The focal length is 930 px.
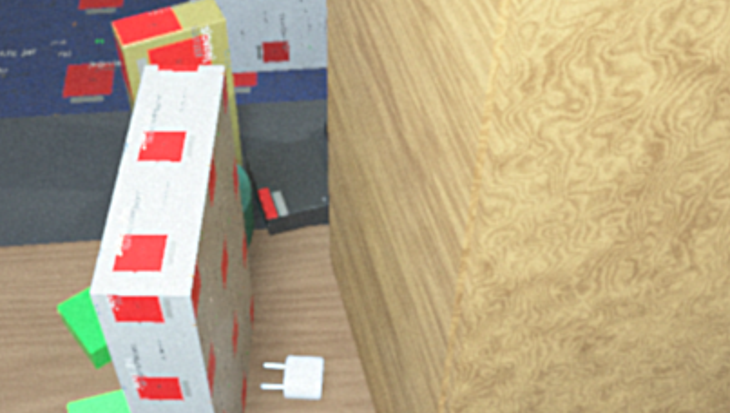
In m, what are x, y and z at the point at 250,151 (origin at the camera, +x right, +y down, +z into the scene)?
(-0.109, -0.053, 0.882)

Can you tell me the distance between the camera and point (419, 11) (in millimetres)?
409

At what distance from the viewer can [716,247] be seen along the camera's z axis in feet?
1.452

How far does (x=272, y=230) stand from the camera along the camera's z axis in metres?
0.840

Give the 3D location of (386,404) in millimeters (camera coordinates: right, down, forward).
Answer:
(15, 142, 669)

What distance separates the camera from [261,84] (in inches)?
92.09

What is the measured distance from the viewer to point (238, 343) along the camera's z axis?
2.218 feet

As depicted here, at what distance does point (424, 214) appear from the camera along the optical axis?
462mm

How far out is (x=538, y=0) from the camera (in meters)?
0.307

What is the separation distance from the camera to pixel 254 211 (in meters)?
0.867

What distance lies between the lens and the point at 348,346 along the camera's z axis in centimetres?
76.8

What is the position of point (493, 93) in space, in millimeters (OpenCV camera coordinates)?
(46, -41, 343)
